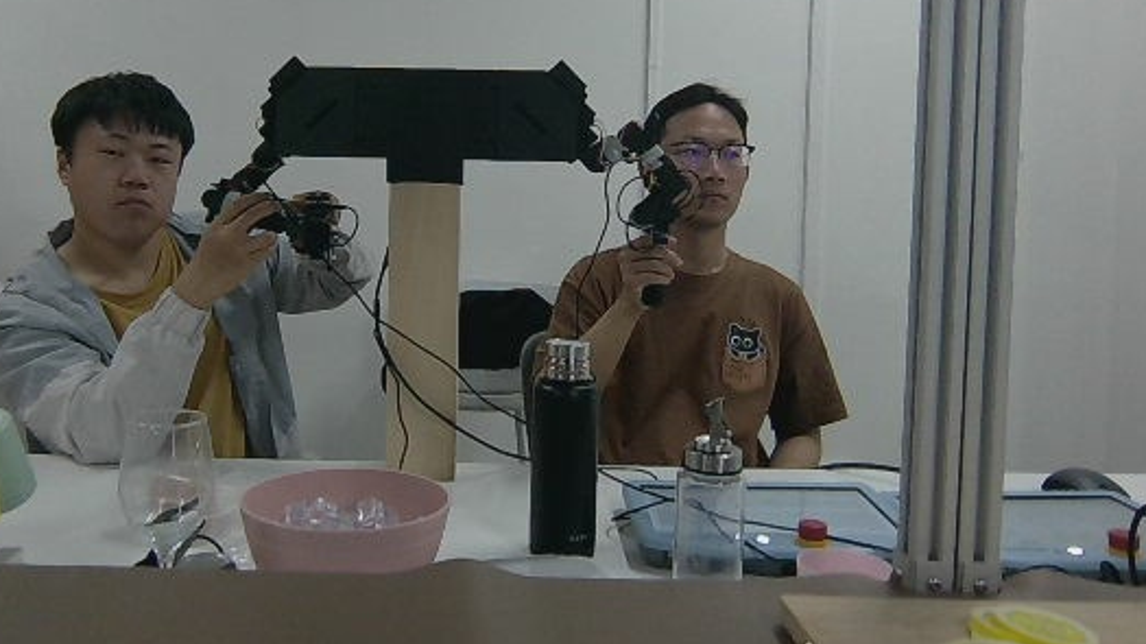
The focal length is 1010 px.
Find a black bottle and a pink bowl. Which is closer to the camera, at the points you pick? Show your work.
Black bottle: pixel (566, 391), depth ≈ 104.7 cm
Pink bowl: pixel (284, 546), depth ≈ 84.8 cm
Compare the depths: 84.8 < 104.7
Closer to the camera: pink bowl
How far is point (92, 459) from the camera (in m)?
1.374
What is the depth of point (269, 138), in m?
1.328
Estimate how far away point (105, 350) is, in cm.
150.3
